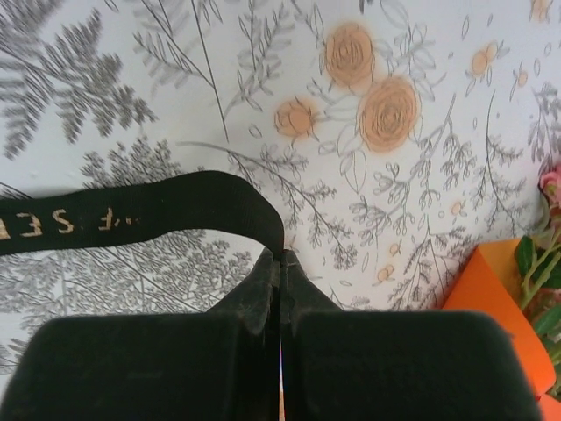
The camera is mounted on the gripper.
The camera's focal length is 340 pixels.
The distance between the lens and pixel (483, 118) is eight inches.
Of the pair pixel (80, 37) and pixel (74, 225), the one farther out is pixel (74, 225).
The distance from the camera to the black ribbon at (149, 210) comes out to six inches.
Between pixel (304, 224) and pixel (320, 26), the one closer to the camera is pixel (320, 26).
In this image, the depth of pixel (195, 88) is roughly six inches.
